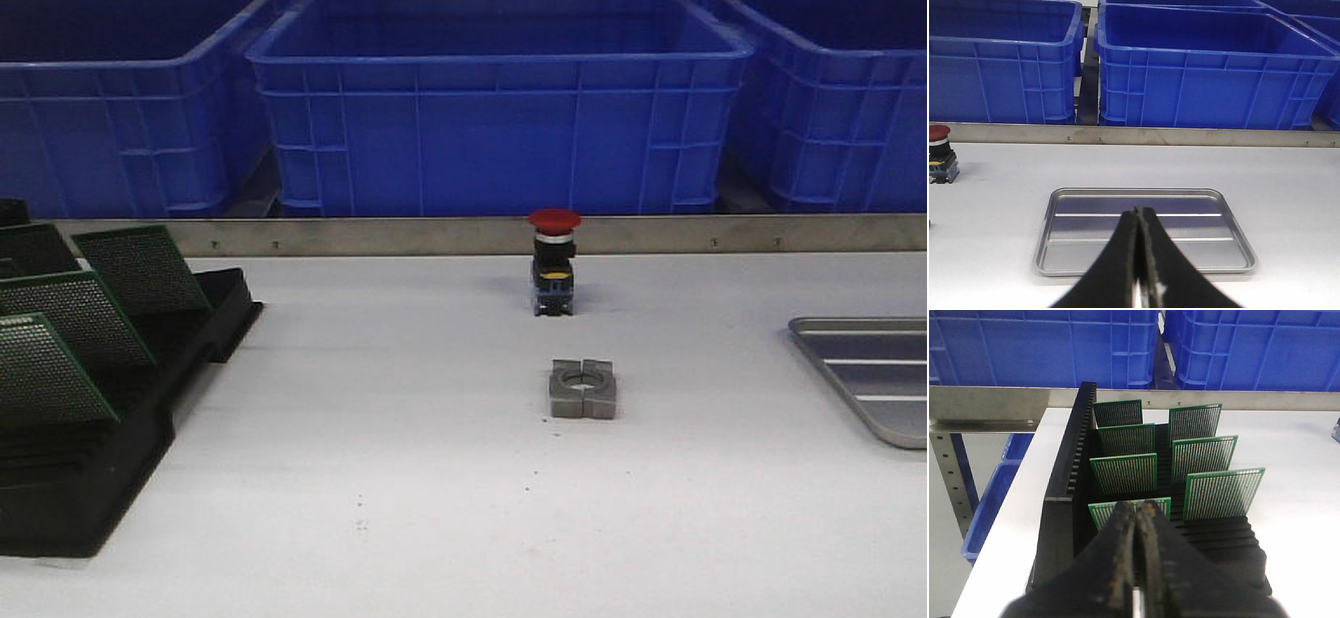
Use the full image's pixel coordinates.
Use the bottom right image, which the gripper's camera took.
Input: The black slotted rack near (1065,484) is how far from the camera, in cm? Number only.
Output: 24.0
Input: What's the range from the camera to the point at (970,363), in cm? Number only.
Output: 53.3
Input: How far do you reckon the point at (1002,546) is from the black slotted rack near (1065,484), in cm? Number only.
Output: 11.9
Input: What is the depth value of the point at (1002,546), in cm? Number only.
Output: 30.5
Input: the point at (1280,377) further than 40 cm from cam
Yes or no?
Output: Yes
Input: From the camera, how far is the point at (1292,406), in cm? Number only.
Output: 60.4
